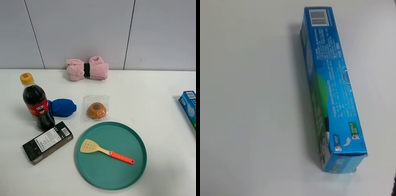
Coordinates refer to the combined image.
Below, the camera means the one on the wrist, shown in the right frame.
How far apart are the fingertips and the blue box at (330, 87)?
Options: 3.4 in | 18.9 in | 10.6 in | 6.0 in
Answer: 10.6 in
